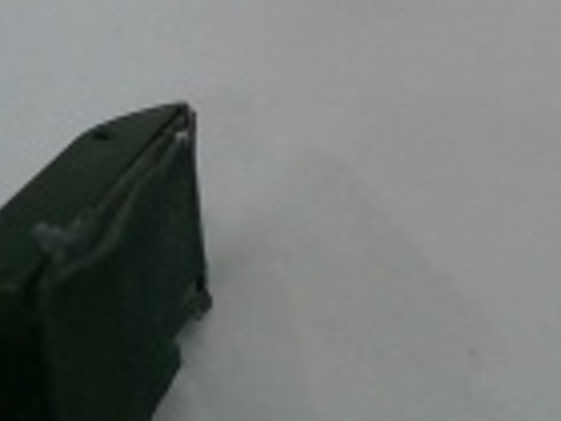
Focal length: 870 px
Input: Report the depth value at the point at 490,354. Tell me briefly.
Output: Looking through the camera, the point at 490,354 is about 10.0cm away.
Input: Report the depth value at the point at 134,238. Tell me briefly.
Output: Looking through the camera, the point at 134,238 is about 7.7cm away.
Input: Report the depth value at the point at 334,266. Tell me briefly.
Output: Looking through the camera, the point at 334,266 is about 10.8cm away.
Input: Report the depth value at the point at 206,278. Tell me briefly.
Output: Looking through the camera, the point at 206,278 is about 10.9cm away.
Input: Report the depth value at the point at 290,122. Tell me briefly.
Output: Looking through the camera, the point at 290,122 is about 11.7cm away.
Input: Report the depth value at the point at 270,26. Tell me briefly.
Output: Looking through the camera, the point at 270,26 is about 12.4cm away.
